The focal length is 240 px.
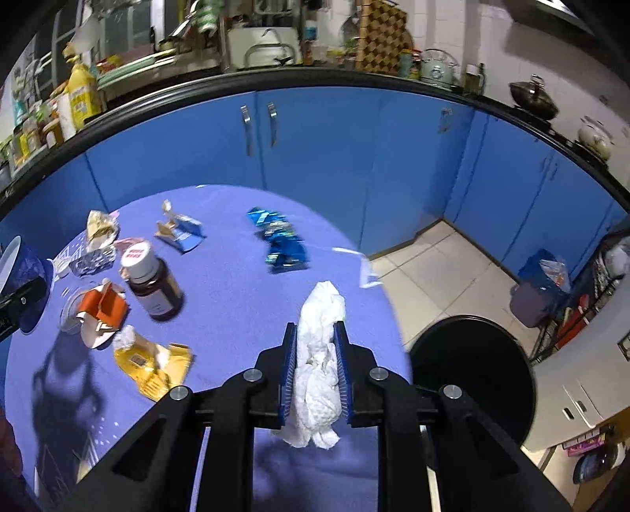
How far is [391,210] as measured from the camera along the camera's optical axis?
0.932 meters

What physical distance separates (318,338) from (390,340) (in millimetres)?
104

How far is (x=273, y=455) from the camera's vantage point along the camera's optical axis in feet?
0.410

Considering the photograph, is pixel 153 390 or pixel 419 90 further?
pixel 419 90

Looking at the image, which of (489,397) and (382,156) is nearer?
(489,397)

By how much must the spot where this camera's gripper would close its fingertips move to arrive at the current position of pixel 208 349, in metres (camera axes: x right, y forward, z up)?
(-0.089, 0.052, -0.032)

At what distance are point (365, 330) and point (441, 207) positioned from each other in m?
1.287

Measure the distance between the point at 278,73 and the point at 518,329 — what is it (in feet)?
4.307

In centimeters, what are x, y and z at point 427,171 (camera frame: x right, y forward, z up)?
(47.5, 88.9, 40.3)

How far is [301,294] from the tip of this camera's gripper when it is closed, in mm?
97

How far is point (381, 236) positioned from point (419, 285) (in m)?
0.275

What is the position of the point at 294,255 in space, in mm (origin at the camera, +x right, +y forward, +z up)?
(-20, 236, 12)

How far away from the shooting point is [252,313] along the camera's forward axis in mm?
208

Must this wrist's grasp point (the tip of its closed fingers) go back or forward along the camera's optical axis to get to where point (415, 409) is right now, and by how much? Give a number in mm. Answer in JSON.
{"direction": "back", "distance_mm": 73}

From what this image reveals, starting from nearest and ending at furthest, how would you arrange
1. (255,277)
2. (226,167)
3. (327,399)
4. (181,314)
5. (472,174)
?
(327,399) → (181,314) → (255,277) → (226,167) → (472,174)

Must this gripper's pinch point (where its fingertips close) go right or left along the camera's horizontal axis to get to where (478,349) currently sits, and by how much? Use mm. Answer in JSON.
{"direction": "right", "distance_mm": 251}

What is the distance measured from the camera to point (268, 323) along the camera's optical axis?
0.665 ft

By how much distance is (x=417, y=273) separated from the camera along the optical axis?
1.043 m

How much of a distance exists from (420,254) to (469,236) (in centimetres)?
38.8

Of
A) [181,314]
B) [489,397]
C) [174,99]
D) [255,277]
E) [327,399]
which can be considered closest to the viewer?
[327,399]

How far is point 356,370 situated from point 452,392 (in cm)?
3.5

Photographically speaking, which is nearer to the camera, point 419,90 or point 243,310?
point 243,310

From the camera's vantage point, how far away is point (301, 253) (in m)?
0.234

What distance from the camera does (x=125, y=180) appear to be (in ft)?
1.149

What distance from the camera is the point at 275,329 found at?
199mm

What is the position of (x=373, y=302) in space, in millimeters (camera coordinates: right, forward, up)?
(55, 218, -33)

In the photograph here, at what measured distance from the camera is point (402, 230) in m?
1.062
